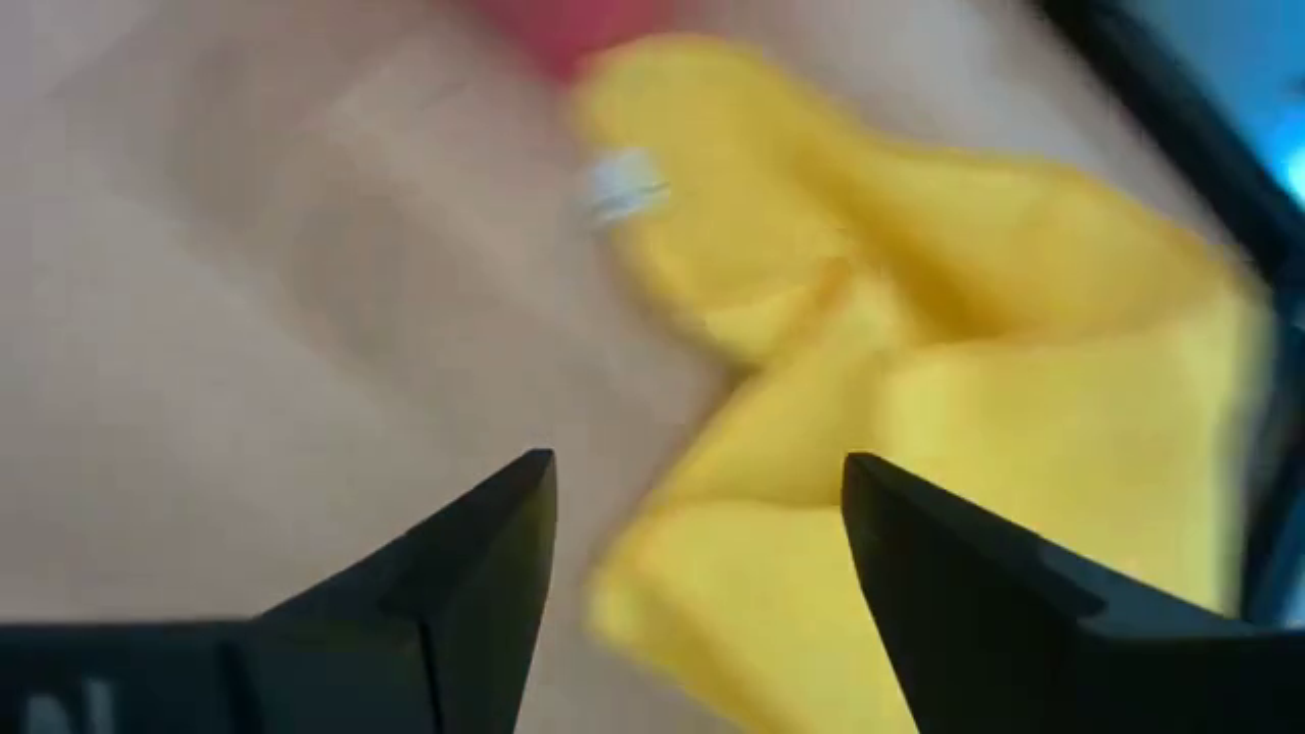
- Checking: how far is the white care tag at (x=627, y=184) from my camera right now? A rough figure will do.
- 8 in
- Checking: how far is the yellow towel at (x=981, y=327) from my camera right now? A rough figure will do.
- 8 in
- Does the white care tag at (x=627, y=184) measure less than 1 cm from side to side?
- no
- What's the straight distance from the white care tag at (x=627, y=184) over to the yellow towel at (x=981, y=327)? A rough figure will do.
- 5 in
